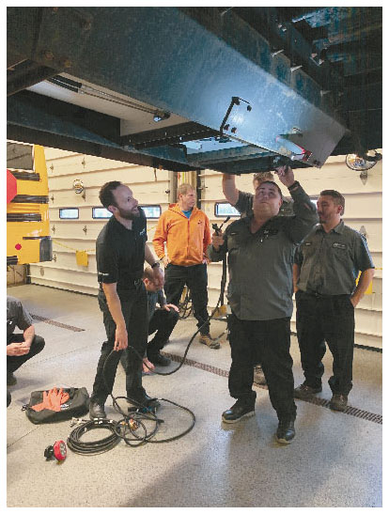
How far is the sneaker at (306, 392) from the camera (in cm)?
297.5
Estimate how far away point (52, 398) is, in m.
2.729
